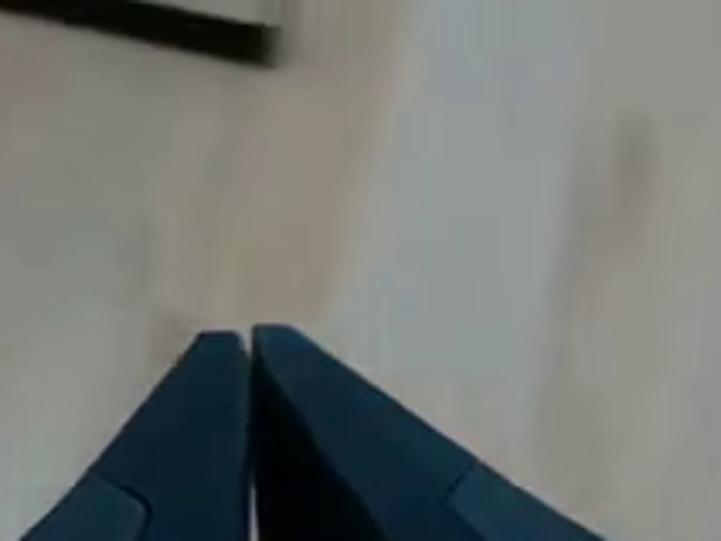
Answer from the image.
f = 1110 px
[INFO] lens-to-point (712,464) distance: 0.228 m
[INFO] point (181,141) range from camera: 0.241 m
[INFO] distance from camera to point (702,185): 0.252 m
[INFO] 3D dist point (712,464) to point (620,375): 0.022 m
